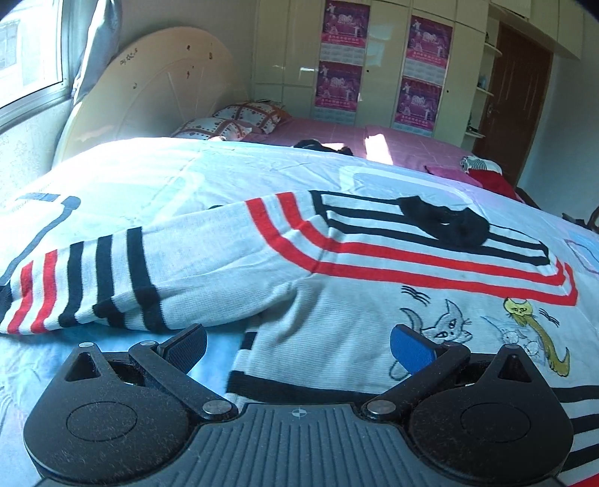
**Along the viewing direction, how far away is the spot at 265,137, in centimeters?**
Around 149.5 cm.

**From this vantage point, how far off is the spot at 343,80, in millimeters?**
Roughly 2159 mm from the viewpoint.

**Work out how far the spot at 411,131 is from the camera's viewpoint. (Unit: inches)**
It's roughly 93.0 in from the lens.

